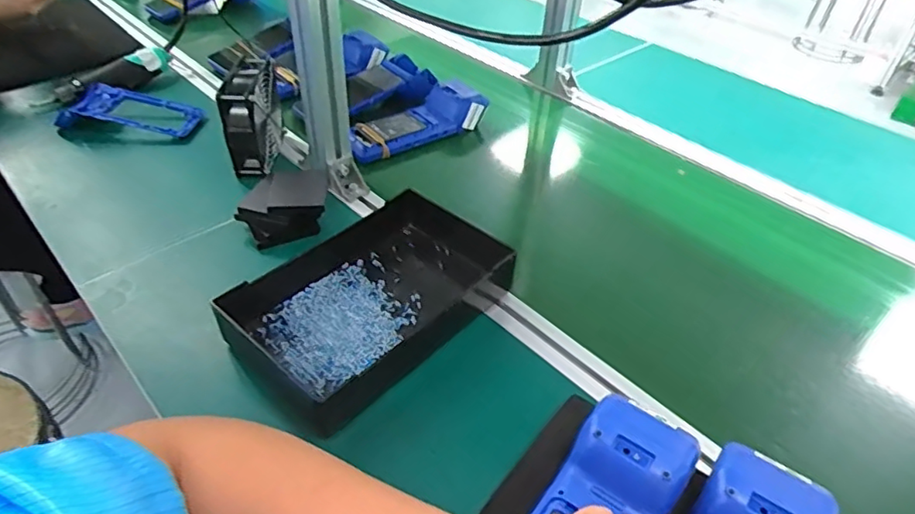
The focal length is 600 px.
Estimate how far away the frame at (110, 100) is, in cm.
86.3
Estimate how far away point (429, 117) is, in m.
0.857
